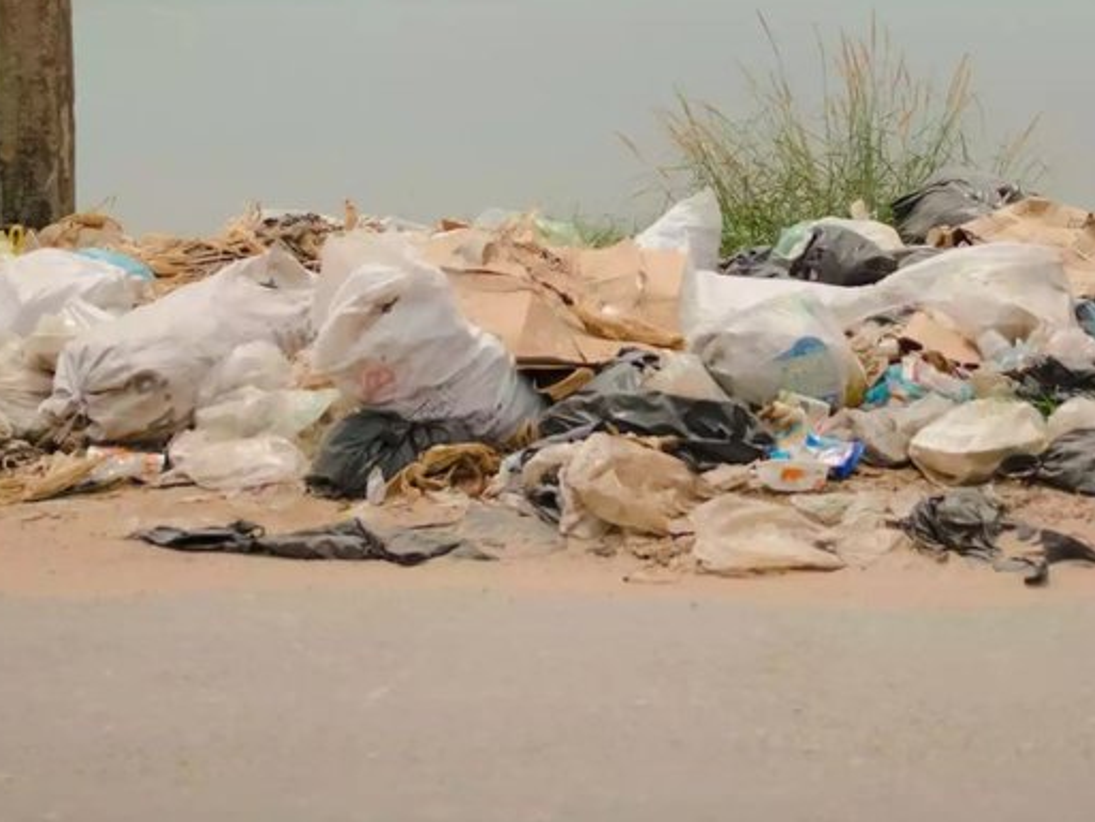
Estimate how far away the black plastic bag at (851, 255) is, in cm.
751.2
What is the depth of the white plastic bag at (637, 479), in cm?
523.0
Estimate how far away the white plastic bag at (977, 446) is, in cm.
566.0
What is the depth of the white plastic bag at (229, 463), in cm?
567.2
